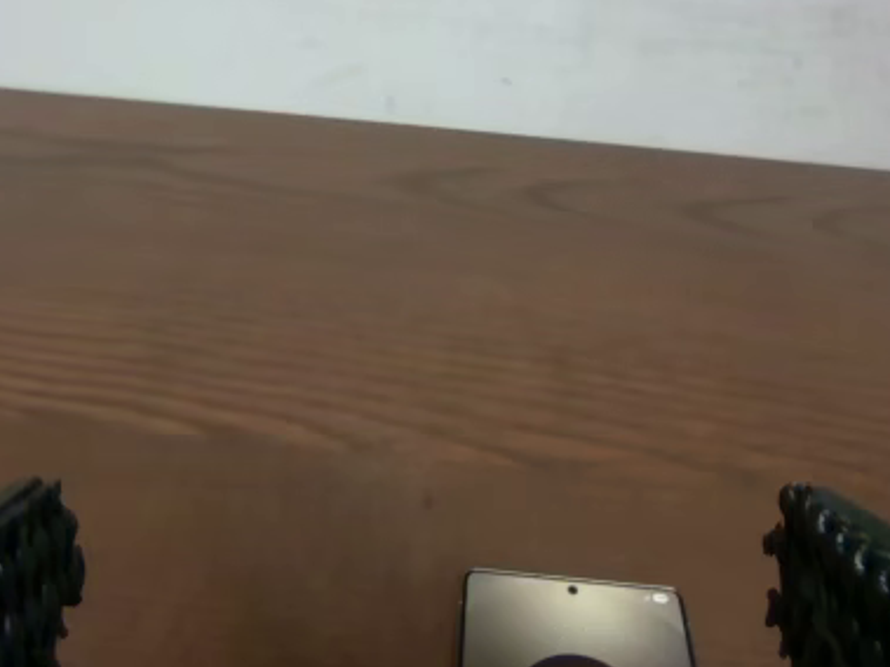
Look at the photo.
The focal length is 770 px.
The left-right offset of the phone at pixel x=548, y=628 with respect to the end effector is four centimetres to the right.
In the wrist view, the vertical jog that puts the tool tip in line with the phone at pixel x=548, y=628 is fifteen centimetres down.
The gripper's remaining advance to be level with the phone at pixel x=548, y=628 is ten centimetres.
